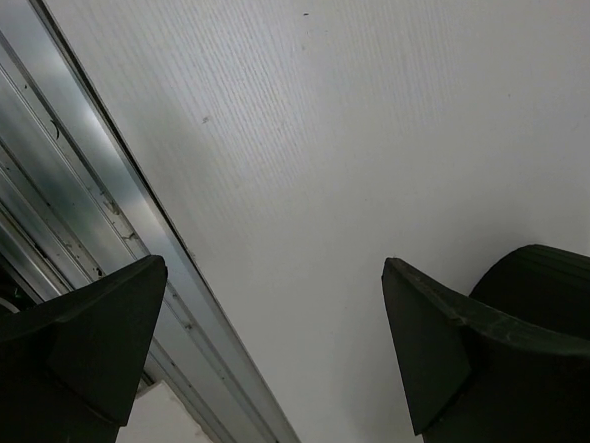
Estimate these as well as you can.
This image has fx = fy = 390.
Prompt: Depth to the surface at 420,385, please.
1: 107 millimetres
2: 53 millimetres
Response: 1

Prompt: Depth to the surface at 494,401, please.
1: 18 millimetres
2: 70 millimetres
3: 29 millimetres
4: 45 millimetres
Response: 2

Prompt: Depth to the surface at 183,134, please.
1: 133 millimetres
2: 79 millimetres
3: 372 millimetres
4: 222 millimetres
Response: 4

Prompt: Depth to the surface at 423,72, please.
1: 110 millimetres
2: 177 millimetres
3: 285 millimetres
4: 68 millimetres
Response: 3

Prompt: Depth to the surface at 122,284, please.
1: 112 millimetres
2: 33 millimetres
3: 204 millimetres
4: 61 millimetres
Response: 1

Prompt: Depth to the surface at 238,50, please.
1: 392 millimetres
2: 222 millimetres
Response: 2

